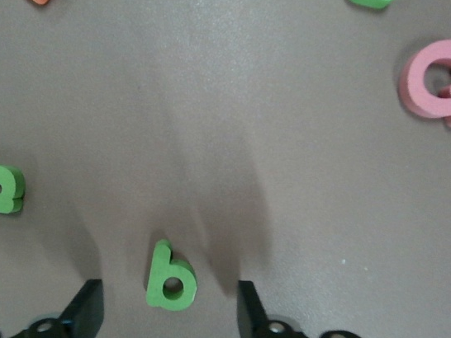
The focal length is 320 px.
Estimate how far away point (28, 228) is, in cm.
16.7
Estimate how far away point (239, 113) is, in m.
0.155
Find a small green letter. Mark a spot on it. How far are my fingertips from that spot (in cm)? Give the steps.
Where the fingertips would meet: pixel (169, 306), depth ≈ 16.4 cm
Small green letter: pixel (165, 268), depth ≈ 15.6 cm
Ahead = object depth − fingertip depth = 15.6 − 16.4 = -0.8 cm
Right of the fingertips ≈ -0.1 cm
Down from the fingertips ≈ -2.2 cm
Straight-line distance = √(ahead² + right² + down²) = √((-0.8)² + (-0.1)² + (-2.2)²) = 2.3 cm
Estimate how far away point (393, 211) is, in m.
0.155
